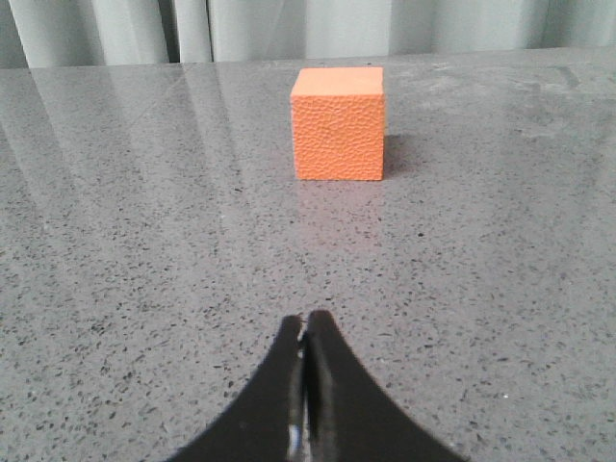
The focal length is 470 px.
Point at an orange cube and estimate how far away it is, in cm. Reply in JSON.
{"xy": [339, 122], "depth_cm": 30.3}
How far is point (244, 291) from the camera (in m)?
0.23
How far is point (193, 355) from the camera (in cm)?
19.8
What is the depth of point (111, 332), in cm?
21.1
